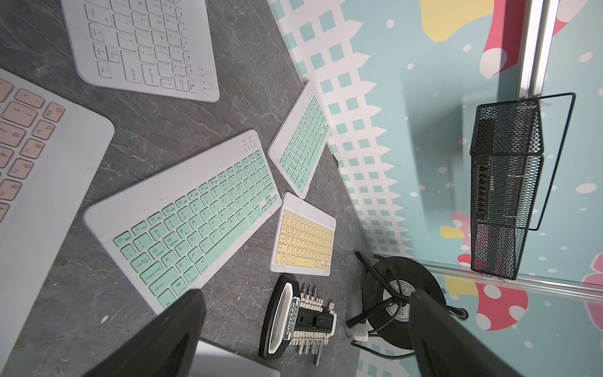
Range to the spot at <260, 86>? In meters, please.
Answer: It's 0.395 meters away.
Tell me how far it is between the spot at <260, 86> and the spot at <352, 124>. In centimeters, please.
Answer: They're about 28.9 centimeters apart.
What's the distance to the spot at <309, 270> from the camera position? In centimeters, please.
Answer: Looks like 50.1 centimeters.
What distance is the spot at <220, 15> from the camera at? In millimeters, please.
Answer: I'd say 329 millimeters.
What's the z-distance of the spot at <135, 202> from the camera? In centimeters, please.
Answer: Estimated at 22.8 centimeters.
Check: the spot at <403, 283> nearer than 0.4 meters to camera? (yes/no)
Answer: no
